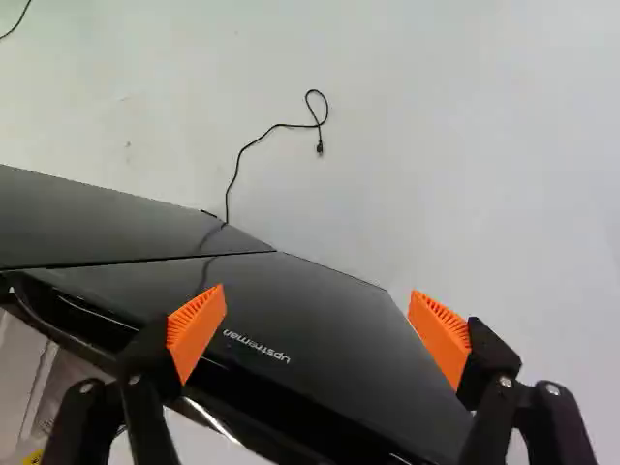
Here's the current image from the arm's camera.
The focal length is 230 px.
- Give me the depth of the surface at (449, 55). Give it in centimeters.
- ~93.2cm
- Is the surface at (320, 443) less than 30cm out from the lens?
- yes
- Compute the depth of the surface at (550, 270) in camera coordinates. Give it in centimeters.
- ~86.6cm
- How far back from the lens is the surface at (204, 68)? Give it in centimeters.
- ~108.1cm
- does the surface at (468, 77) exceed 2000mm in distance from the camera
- no
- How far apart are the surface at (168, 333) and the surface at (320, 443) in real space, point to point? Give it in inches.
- ~4.9in
